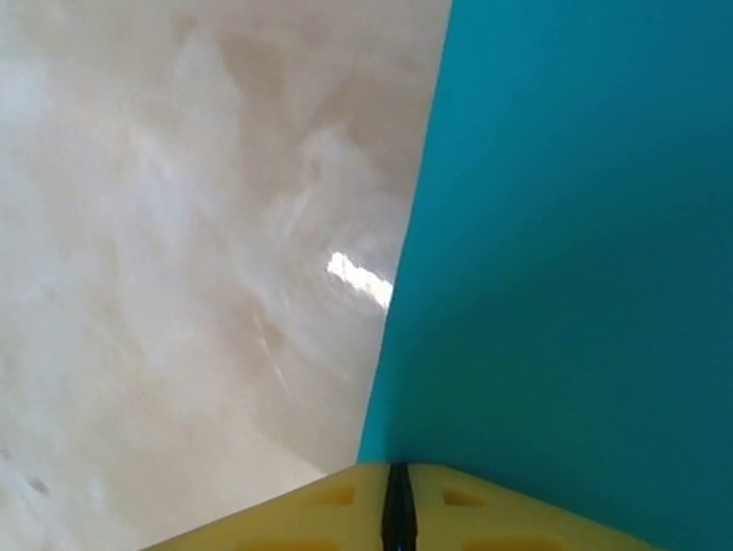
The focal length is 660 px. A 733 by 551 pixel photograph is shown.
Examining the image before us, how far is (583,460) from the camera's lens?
7.7cm

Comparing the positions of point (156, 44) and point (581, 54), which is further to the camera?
point (156, 44)

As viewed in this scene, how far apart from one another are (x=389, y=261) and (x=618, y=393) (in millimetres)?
31

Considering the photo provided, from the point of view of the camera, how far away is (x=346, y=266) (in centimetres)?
8.7

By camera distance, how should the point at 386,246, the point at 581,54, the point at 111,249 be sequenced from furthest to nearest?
the point at 111,249
the point at 386,246
the point at 581,54

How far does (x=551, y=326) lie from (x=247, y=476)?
60mm

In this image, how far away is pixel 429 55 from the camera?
7.2 centimetres

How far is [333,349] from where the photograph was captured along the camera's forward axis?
92mm

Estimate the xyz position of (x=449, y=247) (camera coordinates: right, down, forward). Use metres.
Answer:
(0.010, -0.003, 0.077)

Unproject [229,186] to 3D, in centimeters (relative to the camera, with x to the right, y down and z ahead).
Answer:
(-1.9, -1.2, 9.0)

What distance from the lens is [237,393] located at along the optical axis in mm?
103

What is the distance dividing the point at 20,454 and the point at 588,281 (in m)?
0.121

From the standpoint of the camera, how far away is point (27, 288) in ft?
0.386

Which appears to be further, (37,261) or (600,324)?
(37,261)

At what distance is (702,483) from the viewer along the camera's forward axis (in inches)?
2.80

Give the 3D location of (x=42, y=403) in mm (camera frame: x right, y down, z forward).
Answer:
(-61, 24, 128)

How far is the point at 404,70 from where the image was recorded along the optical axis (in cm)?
7.4

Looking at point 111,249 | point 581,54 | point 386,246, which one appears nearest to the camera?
point 581,54

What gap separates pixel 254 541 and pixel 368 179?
0.141 ft

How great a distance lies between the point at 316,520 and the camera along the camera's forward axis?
0.075 m

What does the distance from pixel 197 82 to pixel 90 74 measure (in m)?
0.019

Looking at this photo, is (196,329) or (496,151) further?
(196,329)
